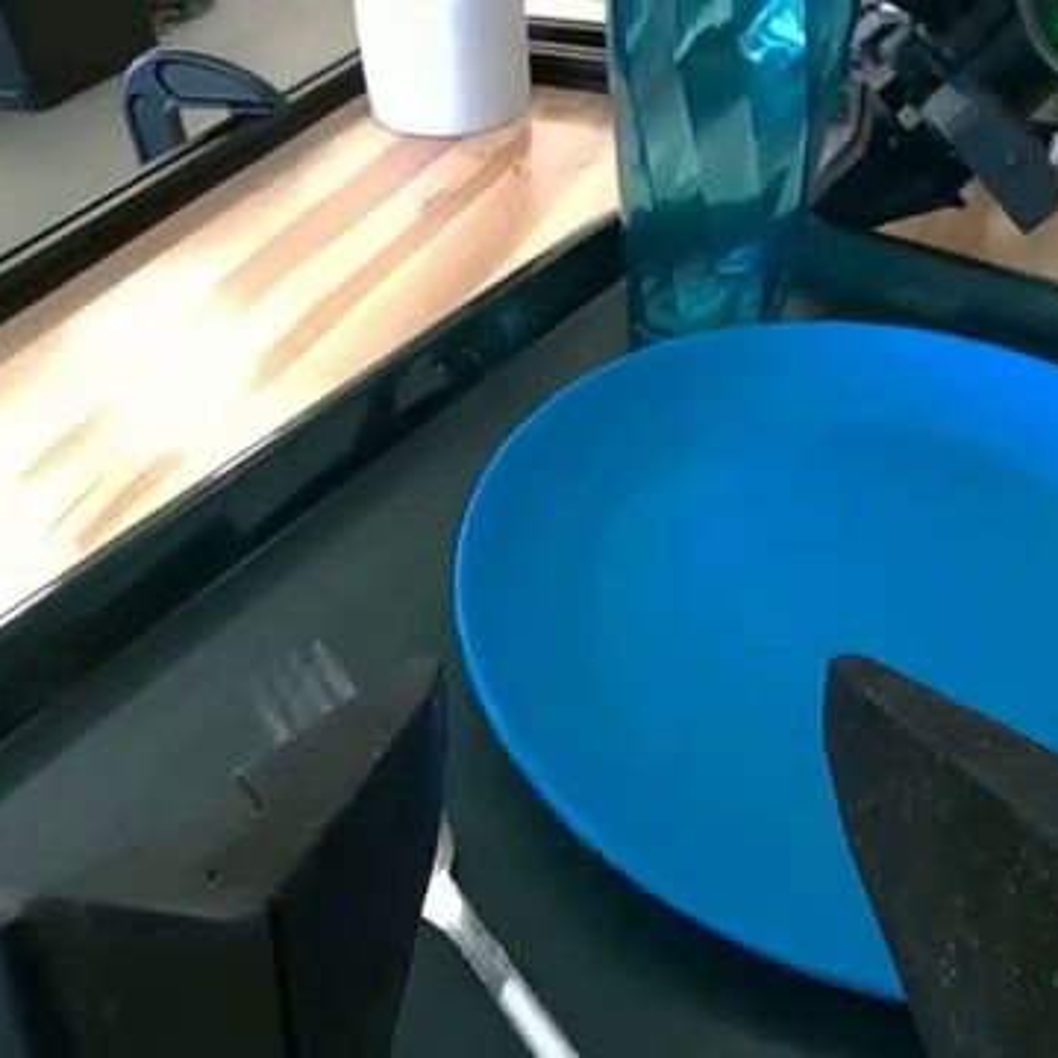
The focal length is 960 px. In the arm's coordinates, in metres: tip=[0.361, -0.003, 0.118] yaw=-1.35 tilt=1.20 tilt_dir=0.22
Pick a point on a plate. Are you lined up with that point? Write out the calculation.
Plate: pixel (938, 621)
Going straight down, the gripper lands: below the picture
Error right in the picture ≈ 0.097 m
Error up in the picture ≈ 0.121 m
Picture right, in the arm's axes = (cos(yaw), sin(yaw)) = (cos(-1.35), sin(-1.35)) = (0.219, -0.976)
Picture up, in the arm's axes = (-sin(yaw), cos(yaw)) = (0.976, 0.219)
Move = error right * picture right + error up * picture up = 0.097 * (0.219, -0.976) + 0.121 * (0.976, 0.219) = (0.139, -0.068) m
New position = tip + move = (0.361, -0.003) + (0.139, -0.068) = (0.500, -0.071) m
Distance to move = sqrt(0.139^2 + (-0.068)^2) = 0.155 m
Lined up (within 0.02 m)? 0.155 >= 0.02, so no
